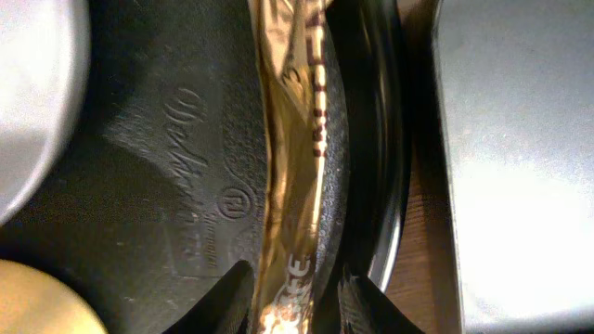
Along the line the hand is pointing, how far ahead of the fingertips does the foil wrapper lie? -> The foil wrapper is 1.7 cm ahead.
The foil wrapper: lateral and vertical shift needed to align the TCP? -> Move 0.2 cm to the left and 7.3 cm up to align with the foil wrapper.
